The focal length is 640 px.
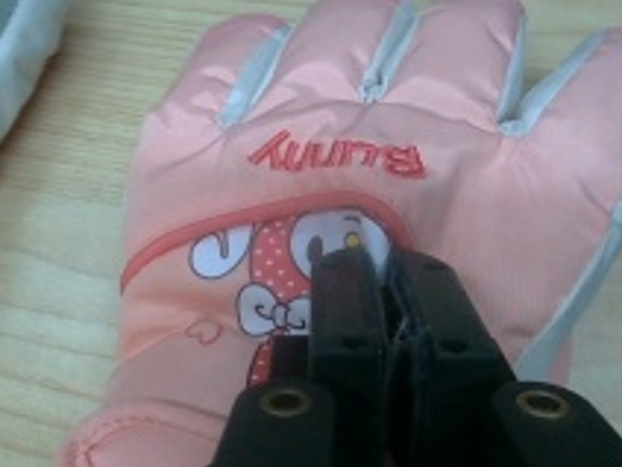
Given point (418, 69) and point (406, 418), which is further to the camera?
point (418, 69)

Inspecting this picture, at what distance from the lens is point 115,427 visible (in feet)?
0.331

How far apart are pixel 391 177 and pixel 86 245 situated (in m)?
0.078

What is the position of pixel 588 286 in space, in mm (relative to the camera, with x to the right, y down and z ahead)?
(53, 10, 122)

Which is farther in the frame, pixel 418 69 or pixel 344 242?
pixel 418 69

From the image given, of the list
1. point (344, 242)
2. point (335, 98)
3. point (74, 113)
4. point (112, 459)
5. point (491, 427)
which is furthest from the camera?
point (74, 113)

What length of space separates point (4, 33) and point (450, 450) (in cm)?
14.2

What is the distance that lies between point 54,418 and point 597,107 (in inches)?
5.30

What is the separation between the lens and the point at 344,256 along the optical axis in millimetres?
114

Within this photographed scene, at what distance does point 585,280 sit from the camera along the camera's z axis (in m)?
0.121

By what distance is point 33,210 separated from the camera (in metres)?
0.160

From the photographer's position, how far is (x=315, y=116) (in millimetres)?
143

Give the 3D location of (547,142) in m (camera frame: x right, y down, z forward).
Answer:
(0.049, -0.019, 0.133)

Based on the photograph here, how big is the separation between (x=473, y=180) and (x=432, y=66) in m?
0.038

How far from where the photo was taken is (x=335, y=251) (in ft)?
0.387

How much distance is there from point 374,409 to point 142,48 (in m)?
0.145

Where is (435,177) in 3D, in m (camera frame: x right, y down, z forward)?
(0.025, -0.011, 0.127)

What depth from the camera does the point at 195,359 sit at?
4.45 inches

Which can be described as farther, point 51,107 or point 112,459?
point 51,107

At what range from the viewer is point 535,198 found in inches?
5.02

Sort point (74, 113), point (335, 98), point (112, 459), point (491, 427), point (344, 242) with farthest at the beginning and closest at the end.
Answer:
1. point (74, 113)
2. point (335, 98)
3. point (344, 242)
4. point (112, 459)
5. point (491, 427)

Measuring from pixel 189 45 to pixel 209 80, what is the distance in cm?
3.7

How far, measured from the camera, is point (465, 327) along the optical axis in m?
0.082
